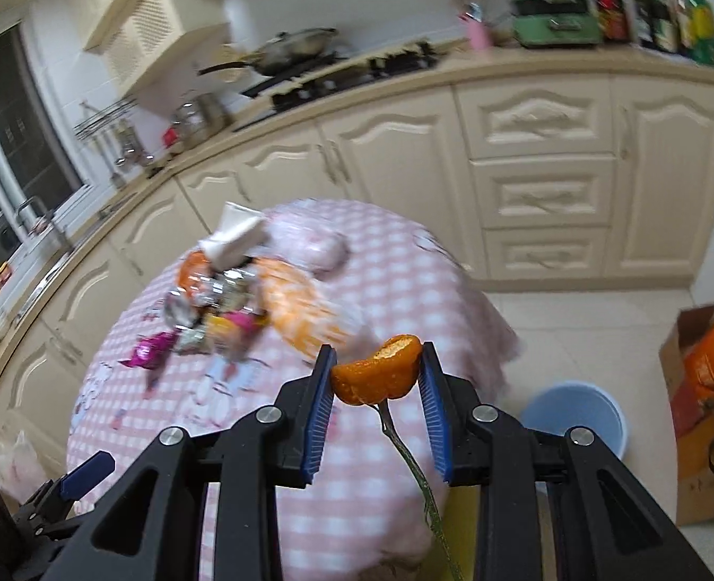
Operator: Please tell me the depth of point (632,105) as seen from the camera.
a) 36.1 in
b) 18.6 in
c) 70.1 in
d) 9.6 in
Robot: b) 18.6 in
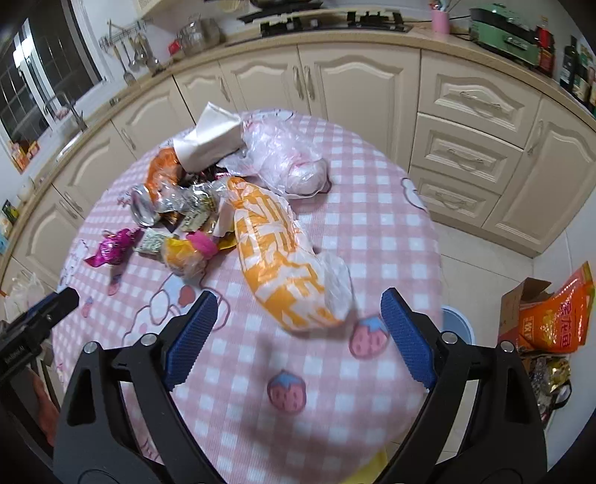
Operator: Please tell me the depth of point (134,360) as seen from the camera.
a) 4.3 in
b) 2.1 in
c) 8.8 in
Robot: b) 2.1 in
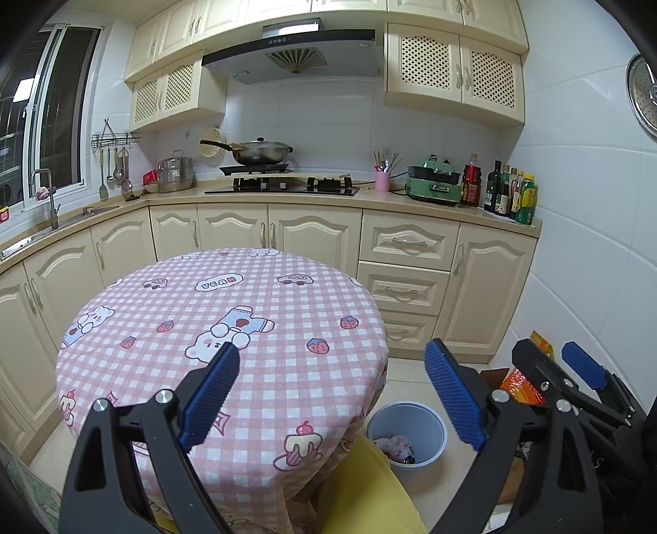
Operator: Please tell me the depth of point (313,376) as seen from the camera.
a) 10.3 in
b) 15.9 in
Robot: a) 10.3 in
